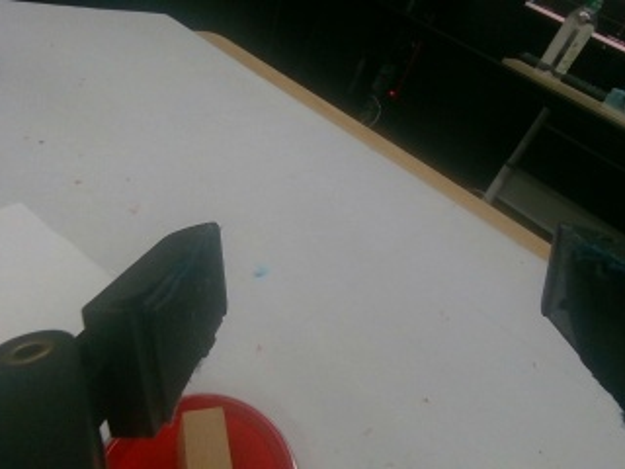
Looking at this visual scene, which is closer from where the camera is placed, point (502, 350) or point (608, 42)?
point (502, 350)

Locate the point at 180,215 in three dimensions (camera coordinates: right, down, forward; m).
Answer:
(-0.091, -0.013, 0.306)

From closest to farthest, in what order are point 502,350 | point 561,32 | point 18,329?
point 18,329
point 502,350
point 561,32

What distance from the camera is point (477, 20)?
167.0 cm

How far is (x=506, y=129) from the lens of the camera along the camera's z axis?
5.398 ft

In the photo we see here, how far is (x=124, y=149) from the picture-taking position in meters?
0.347

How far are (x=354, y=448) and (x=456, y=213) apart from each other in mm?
300

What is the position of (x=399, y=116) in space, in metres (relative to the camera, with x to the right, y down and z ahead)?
(0.412, -0.556, 1.969)

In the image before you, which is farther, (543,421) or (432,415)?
(543,421)

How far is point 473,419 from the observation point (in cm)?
24.3

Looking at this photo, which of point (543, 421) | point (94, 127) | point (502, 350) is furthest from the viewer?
point (94, 127)

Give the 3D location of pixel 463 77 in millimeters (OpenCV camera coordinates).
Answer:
(630, -654, 1709)

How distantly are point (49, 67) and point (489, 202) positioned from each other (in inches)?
66.52

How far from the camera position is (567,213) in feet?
5.257

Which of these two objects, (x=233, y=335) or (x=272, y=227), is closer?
(x=233, y=335)

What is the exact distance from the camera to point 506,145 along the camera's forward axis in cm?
166.2

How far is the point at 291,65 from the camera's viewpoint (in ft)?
6.384

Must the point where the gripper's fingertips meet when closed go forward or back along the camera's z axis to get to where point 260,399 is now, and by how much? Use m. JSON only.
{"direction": "forward", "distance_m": 0.104}

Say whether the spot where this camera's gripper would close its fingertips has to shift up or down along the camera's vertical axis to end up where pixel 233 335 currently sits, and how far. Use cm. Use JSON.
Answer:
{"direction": "down", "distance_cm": 4.9}

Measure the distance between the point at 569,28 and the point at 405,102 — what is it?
2.666ft

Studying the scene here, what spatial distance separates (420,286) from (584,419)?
143 mm

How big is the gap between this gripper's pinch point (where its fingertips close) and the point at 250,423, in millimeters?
119

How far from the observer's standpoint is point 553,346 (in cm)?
32.1

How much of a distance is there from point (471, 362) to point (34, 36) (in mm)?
510

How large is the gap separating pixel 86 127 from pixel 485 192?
170.0 centimetres

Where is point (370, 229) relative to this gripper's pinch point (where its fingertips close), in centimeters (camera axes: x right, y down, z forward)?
(3.2, -1.1, 25.7)

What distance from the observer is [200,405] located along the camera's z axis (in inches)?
7.47
